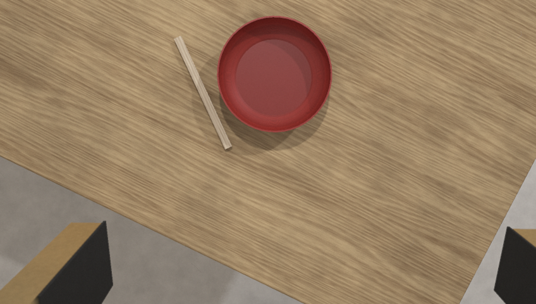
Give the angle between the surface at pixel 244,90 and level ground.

0°

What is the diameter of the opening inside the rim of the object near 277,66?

4.5 inches

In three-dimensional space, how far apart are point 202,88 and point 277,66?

3.3 inches

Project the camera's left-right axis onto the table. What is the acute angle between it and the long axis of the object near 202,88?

65°

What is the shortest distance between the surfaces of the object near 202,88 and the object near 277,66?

0.8 inches

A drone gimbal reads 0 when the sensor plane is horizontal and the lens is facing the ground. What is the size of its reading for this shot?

3°

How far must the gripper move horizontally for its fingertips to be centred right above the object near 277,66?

3.5 inches

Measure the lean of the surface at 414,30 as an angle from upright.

90°

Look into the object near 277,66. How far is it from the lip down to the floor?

1.0 inches

